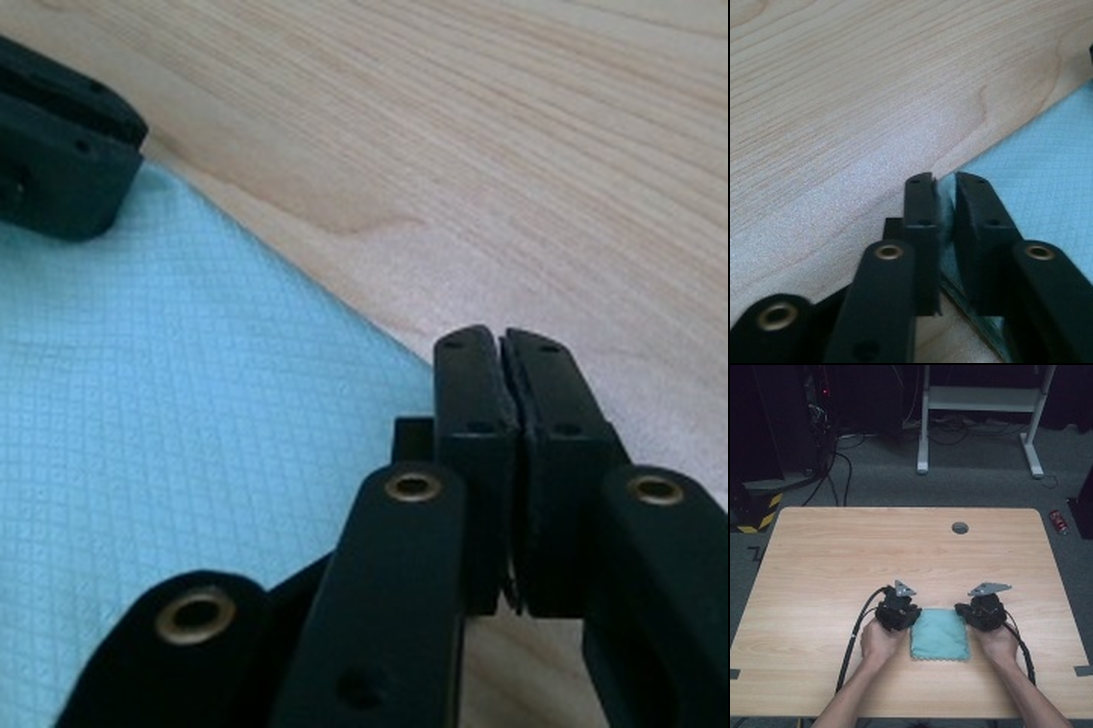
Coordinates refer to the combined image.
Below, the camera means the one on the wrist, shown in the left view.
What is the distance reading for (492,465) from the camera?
0.238 ft

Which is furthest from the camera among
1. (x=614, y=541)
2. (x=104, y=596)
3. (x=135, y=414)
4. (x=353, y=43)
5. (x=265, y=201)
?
(x=353, y=43)

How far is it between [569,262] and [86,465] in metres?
0.097

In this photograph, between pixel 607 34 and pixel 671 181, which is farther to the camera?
pixel 607 34

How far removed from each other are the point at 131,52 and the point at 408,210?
99 mm

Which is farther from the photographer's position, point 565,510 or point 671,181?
point 671,181

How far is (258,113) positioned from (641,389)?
0.367 feet

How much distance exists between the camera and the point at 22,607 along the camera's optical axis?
113mm

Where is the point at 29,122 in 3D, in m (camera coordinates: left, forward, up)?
(0.061, 0.129, 0.045)

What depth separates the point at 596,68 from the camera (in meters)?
0.151

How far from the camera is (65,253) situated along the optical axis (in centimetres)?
14.7

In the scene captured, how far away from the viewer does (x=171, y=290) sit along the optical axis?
13.9 cm

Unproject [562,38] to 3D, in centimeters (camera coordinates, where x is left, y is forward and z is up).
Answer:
(-4.9, 15.8, 8.1)

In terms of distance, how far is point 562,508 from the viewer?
7.1 centimetres

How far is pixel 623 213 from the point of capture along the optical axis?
0.129 m

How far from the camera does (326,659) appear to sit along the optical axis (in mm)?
49

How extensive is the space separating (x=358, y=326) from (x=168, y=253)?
0.147 ft

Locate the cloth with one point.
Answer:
(74, 441)
